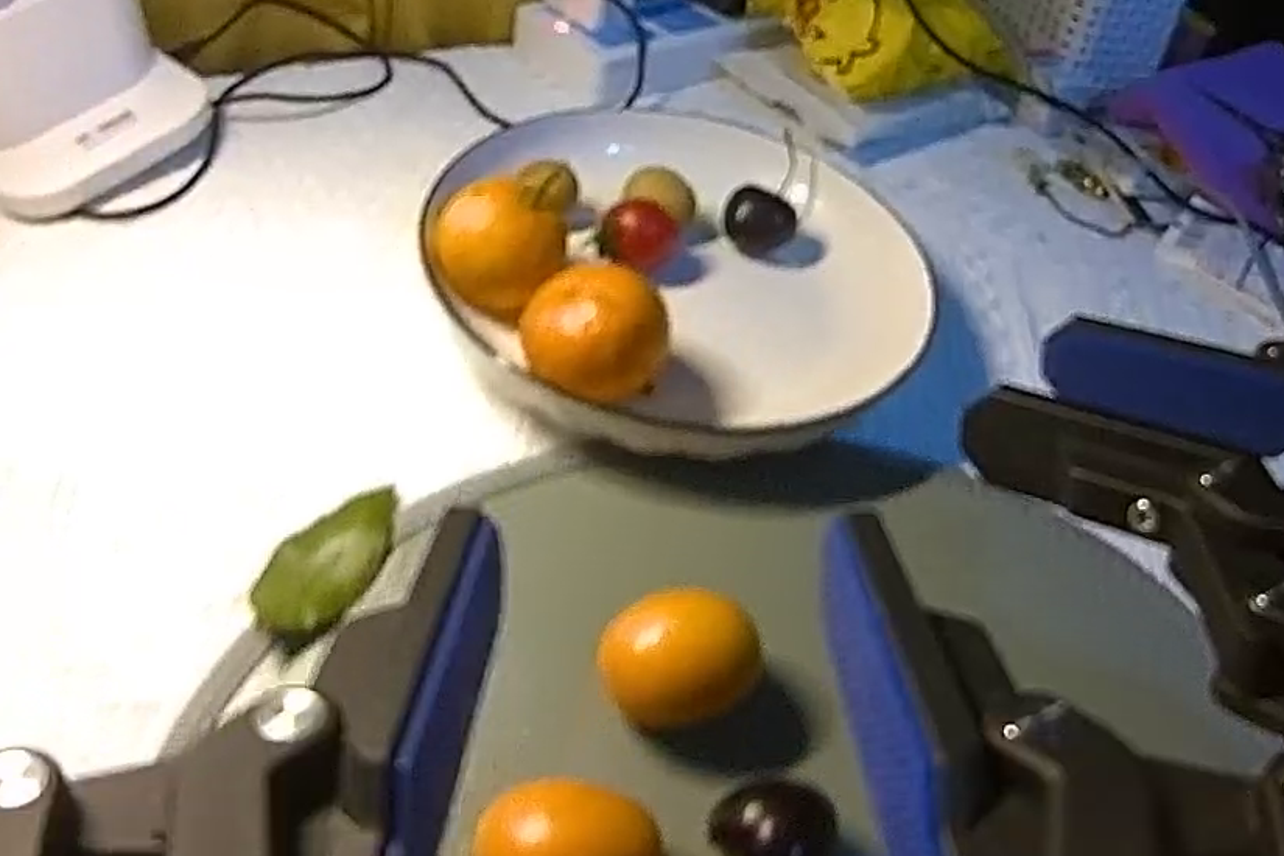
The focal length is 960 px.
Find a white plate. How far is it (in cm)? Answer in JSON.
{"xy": [785, 346], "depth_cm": 32.4}
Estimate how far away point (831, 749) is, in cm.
21.1
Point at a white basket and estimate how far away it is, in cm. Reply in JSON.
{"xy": [1088, 2], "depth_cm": 48.8}
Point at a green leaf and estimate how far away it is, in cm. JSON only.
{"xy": [318, 571], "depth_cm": 22.6}
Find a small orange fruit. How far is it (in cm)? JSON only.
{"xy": [595, 332], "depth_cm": 26.3}
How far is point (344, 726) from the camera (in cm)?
7.7
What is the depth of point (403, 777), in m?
0.07
